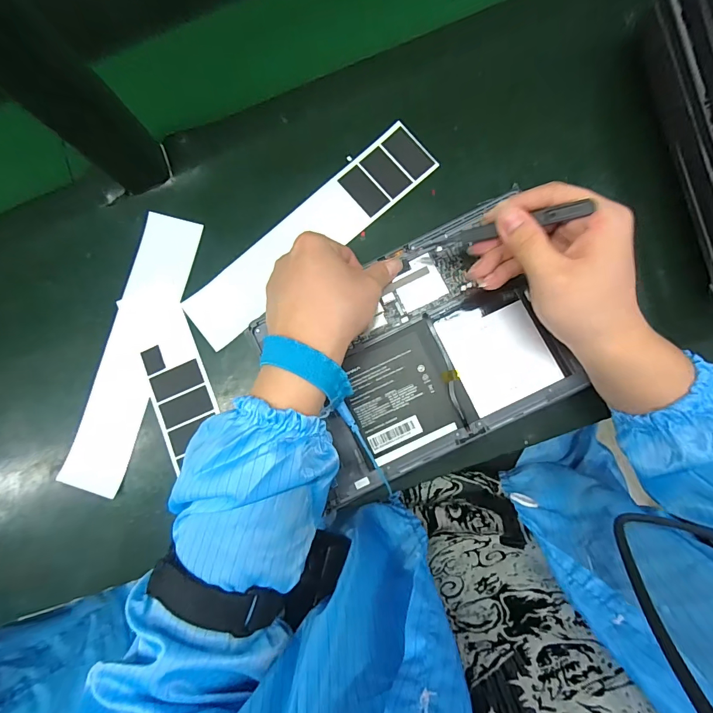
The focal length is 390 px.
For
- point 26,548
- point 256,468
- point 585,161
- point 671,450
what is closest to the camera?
point 256,468

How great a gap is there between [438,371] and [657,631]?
7.66 inches

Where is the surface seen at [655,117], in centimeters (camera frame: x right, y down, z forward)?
(24.9, -19.9, 32.2)

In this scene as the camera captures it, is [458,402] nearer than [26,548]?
Yes

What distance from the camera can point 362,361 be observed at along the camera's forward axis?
32.2cm

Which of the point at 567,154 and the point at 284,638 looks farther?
the point at 567,154

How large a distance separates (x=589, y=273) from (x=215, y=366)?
11.96 inches

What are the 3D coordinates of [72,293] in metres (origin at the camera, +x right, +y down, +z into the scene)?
(-0.268, -0.059, 0.365)

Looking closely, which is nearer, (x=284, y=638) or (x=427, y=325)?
(x=284, y=638)

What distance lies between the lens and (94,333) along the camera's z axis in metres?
0.367

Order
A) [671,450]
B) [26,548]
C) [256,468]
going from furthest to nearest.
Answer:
[26,548], [671,450], [256,468]

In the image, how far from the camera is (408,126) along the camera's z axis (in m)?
0.362

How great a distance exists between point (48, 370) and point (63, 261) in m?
0.105

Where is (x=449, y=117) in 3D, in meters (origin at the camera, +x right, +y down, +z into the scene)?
(0.086, -0.220, 0.356)

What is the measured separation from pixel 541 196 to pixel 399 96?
0.662 feet

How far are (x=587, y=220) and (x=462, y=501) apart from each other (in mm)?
265

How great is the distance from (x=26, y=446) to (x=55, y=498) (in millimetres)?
60

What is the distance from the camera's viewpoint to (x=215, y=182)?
1.225ft

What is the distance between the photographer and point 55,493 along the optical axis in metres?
0.359

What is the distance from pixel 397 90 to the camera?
0.366 m

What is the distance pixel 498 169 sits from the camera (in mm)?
348

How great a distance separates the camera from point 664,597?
0.633 feet

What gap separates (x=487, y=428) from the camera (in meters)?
0.303
